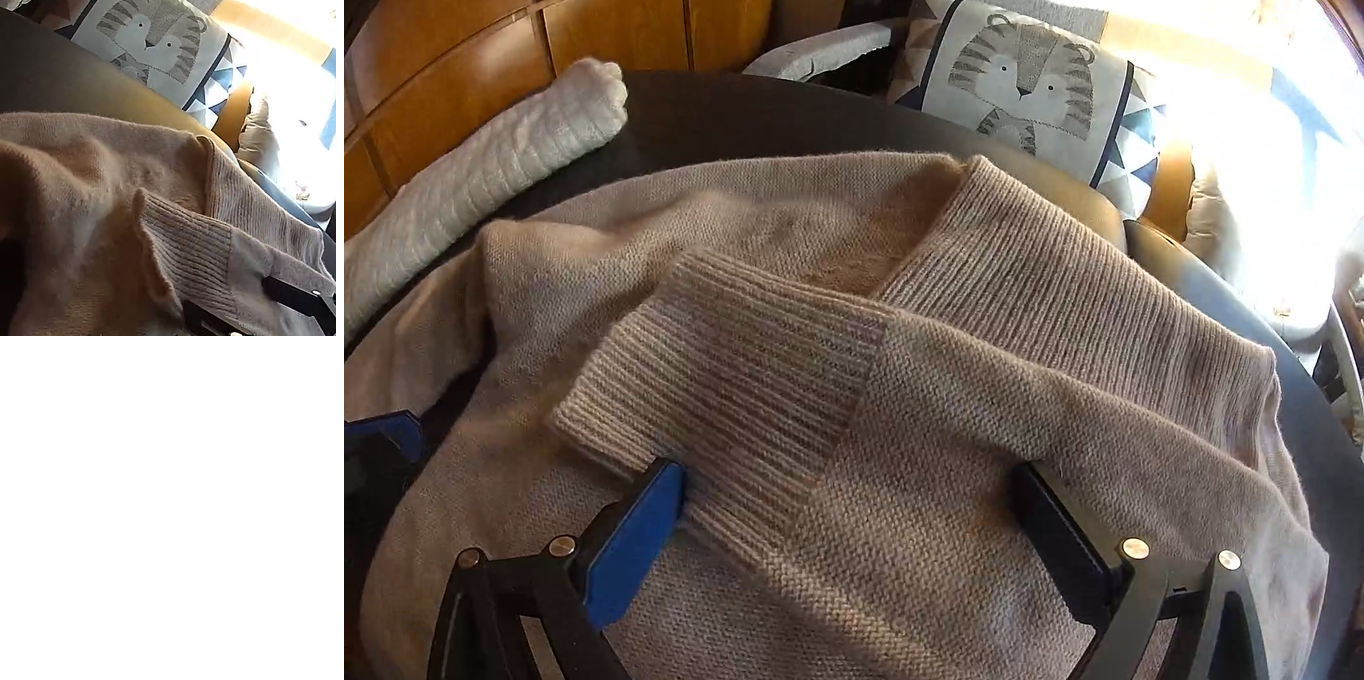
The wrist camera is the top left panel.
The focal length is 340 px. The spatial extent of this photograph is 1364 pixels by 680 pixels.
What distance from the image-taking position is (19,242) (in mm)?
143

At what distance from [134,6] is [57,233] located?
0.71 metres

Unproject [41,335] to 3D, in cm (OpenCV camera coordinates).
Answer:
(-5.5, 7.1, 12.6)

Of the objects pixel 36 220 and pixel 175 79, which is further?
pixel 175 79

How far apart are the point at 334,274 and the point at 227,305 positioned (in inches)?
15.60

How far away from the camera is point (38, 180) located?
5.56 inches

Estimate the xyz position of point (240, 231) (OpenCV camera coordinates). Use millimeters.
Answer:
(58, 49, 262)

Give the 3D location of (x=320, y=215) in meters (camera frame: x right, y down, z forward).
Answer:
(0.525, 0.139, 1.071)

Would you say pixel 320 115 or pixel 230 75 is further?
pixel 320 115

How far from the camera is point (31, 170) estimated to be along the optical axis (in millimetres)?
140

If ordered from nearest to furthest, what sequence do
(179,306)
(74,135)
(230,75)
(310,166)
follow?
(179,306) → (74,135) → (230,75) → (310,166)

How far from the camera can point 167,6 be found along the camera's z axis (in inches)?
29.92

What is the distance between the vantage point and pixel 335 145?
1.18 meters

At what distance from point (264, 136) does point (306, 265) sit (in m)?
0.61

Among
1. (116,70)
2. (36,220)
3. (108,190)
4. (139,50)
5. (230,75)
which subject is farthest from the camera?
(230,75)

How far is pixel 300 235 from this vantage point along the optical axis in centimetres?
36.6

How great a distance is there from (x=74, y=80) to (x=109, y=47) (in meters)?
0.46

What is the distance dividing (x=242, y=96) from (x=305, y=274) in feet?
2.40

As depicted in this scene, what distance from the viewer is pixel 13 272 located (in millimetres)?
147

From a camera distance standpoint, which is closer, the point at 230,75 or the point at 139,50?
the point at 139,50

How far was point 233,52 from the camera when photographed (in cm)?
84.4

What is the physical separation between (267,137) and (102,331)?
0.85 meters

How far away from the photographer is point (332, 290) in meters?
0.34
